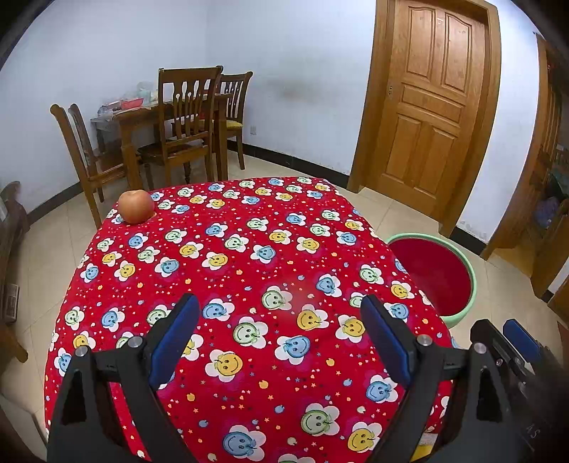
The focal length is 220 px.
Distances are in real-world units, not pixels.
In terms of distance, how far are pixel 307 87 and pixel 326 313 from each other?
187.3 centimetres

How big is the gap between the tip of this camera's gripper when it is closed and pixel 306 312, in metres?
0.133

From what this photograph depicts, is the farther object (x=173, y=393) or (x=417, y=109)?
(x=417, y=109)

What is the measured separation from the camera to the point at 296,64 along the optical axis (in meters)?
1.463

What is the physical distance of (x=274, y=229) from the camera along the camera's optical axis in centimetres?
37.3

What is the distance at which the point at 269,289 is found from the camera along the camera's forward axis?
27.1 cm

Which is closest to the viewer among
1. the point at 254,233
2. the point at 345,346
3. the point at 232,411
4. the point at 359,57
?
the point at 232,411

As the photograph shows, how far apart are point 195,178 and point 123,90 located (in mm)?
1313

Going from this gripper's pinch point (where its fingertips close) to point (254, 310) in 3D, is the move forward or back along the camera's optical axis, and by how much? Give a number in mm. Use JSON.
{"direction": "forward", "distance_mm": 112}

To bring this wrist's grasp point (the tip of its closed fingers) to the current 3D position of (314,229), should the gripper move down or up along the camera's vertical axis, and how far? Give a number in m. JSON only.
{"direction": "up", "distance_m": 0.045}

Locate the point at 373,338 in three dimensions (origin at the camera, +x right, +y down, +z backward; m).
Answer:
(0.044, 0.050, -0.091)

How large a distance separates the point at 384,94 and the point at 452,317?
68.03 inches

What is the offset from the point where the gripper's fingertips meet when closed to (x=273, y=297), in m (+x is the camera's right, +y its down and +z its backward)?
(-0.010, 0.041, -0.130)

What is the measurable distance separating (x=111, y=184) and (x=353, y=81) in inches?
94.72

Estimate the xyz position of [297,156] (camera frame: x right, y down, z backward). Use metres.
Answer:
(0.147, -0.740, -1.967)

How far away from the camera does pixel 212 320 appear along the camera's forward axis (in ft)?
0.749

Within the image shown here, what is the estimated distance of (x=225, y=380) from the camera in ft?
0.572

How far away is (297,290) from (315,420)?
0.163 m

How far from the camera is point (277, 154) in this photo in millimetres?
2067

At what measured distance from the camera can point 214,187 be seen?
48.1cm

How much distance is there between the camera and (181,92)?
891 mm

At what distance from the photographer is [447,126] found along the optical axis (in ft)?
3.833

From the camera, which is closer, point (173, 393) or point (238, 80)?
point (173, 393)

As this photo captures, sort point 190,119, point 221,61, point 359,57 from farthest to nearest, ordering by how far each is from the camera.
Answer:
point 221,61 → point 359,57 → point 190,119

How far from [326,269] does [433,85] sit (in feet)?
5.869

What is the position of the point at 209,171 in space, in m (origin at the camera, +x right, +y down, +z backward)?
(-0.506, -0.449, -1.432)
